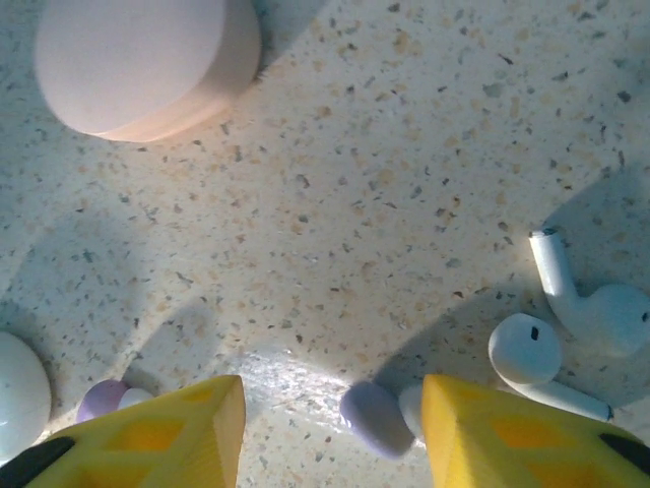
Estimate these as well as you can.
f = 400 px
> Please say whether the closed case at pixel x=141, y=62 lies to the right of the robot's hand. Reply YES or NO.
NO
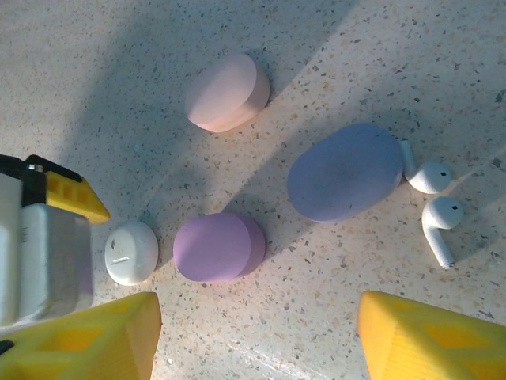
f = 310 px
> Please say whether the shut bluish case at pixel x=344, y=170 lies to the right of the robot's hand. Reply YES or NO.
YES
